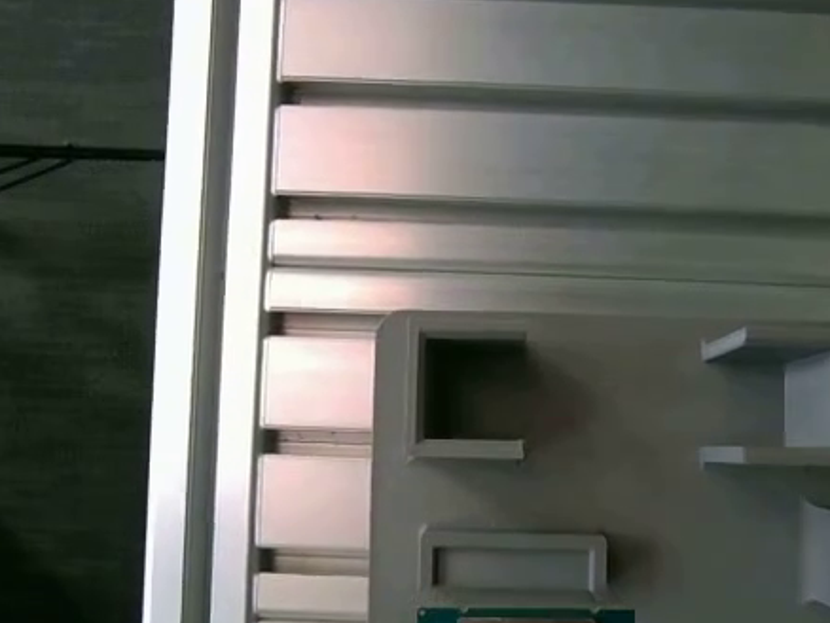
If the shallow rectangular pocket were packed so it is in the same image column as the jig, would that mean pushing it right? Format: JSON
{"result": "yes"}

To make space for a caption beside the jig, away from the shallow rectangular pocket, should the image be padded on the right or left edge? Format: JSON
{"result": "right"}

